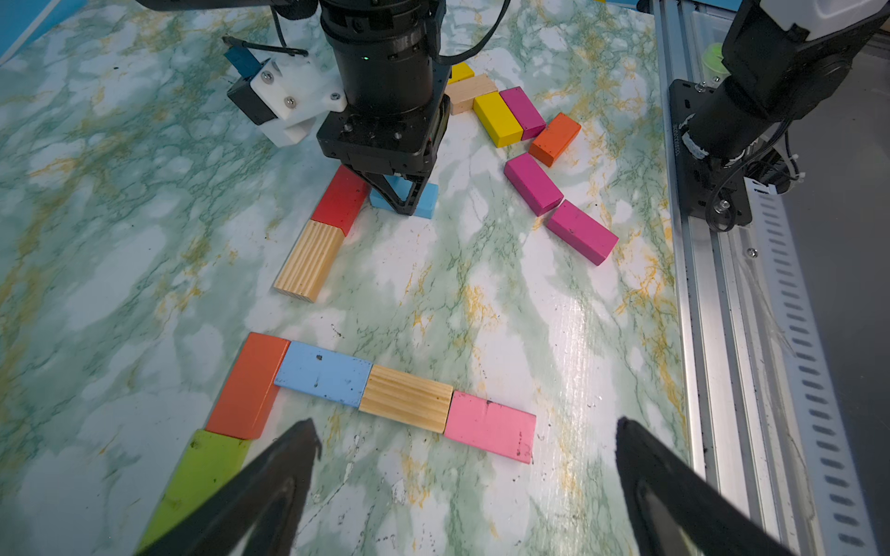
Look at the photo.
The gripper is lined up with the green block located at [193, 476] once it moves 6.2 in left and 4.0 in down.
Relative to the camera, the green block located at [193, 476] sits at a depth of 7.3 in.
